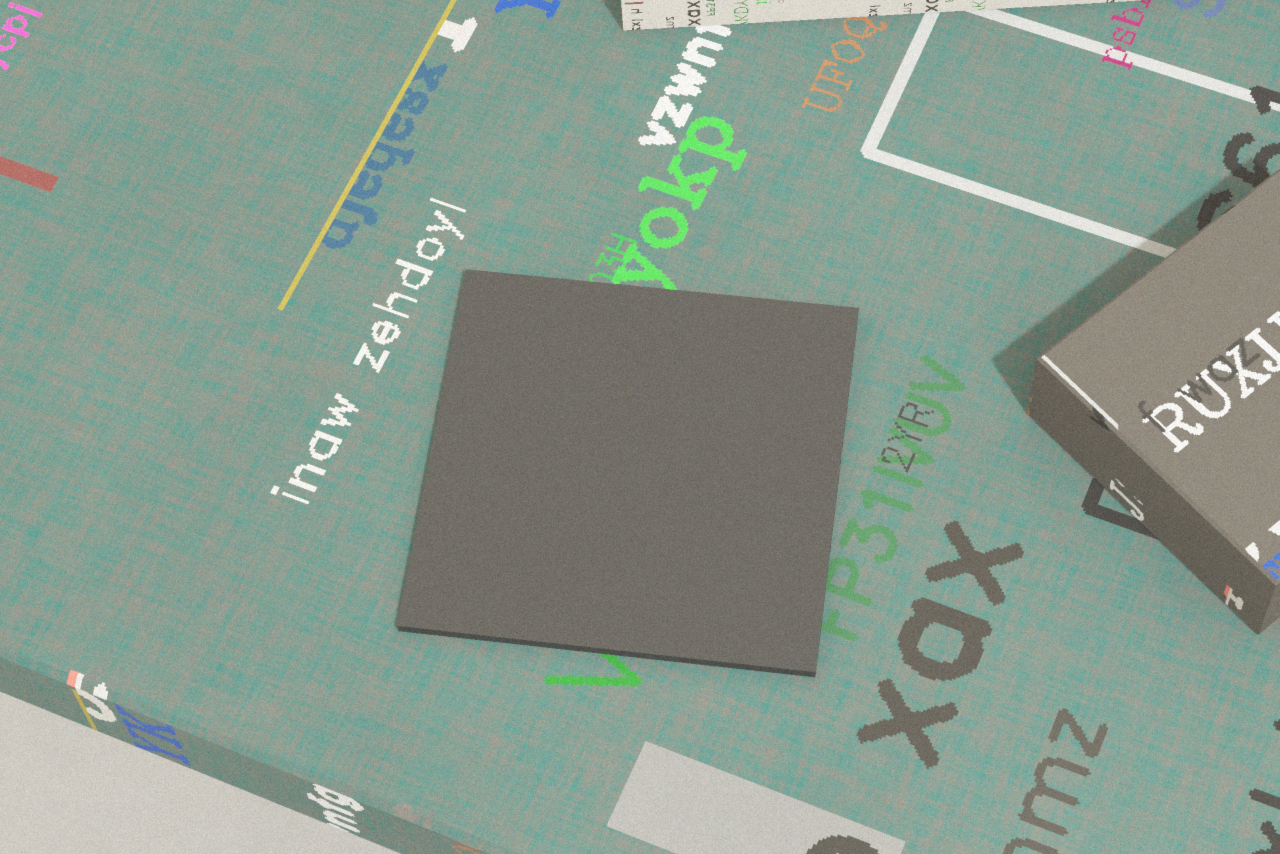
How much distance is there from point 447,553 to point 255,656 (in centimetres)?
4.9

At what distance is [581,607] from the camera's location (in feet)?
2.178

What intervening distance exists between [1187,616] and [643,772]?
0.420ft

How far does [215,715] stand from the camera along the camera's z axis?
65.8 centimetres

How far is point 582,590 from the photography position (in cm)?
66.6

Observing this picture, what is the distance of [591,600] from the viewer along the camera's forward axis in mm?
664

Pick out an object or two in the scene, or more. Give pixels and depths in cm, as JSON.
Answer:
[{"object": "tile", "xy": [634, 473], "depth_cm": 68.0}]

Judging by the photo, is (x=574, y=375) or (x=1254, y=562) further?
(x=574, y=375)

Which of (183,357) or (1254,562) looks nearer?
(1254,562)

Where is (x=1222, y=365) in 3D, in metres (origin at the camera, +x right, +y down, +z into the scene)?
(0.131, -0.014, 0.659)

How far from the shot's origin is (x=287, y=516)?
0.681 m

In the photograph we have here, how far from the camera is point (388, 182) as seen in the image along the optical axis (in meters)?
0.724

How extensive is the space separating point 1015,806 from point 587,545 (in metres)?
0.114

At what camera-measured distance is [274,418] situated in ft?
2.276

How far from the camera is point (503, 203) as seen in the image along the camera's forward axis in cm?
72.0

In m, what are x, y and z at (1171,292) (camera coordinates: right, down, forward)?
(0.121, -0.031, 0.669)

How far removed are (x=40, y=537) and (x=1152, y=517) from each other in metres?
0.256

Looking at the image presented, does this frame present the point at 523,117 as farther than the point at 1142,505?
Yes
